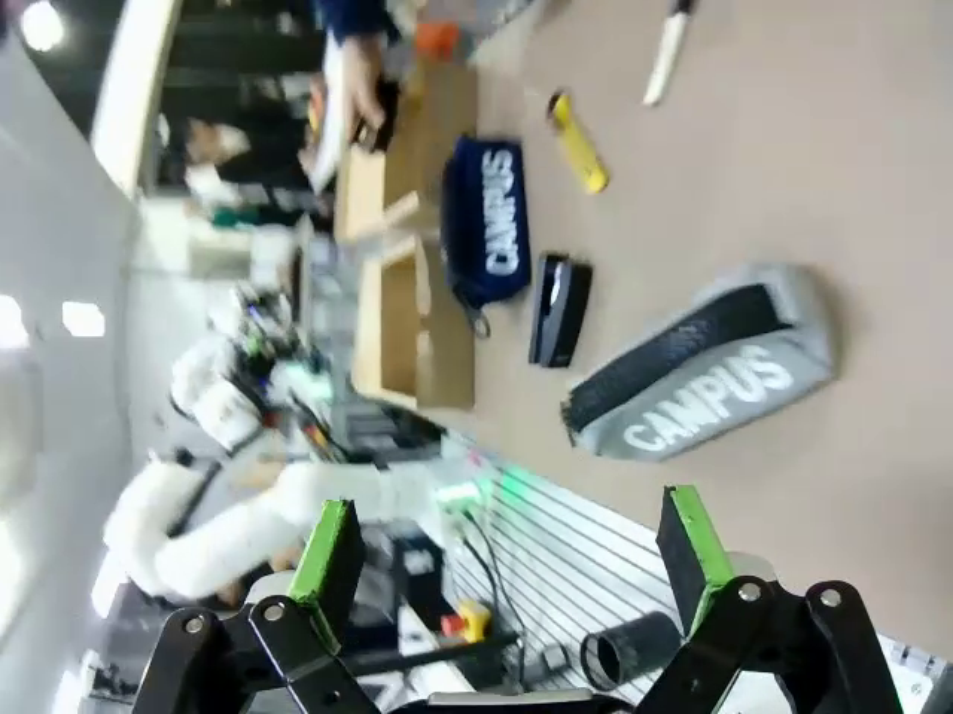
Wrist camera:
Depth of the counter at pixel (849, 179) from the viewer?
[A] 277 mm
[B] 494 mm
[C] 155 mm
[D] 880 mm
A

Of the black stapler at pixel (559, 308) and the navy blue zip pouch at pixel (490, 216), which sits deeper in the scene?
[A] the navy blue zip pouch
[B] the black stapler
A

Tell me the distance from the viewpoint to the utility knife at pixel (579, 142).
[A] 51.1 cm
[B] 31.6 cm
A

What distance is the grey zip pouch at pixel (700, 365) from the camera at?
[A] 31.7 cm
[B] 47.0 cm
A

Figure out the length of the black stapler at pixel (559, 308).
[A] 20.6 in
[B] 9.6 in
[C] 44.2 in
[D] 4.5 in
D

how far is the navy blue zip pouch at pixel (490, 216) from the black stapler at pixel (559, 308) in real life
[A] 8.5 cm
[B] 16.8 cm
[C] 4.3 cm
B

